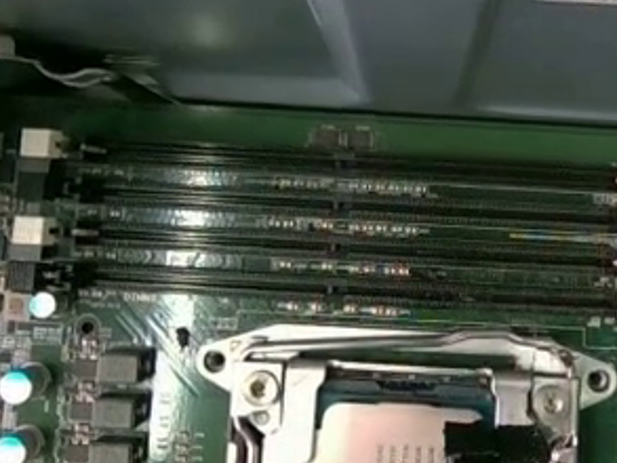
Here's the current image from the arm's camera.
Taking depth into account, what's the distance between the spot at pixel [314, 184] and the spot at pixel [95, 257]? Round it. It comes to 6 centimeters.
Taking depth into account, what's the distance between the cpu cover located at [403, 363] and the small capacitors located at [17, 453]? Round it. It comes to 9 centimeters.
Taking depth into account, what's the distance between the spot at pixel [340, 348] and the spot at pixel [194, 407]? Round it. It comes to 4 centimeters.
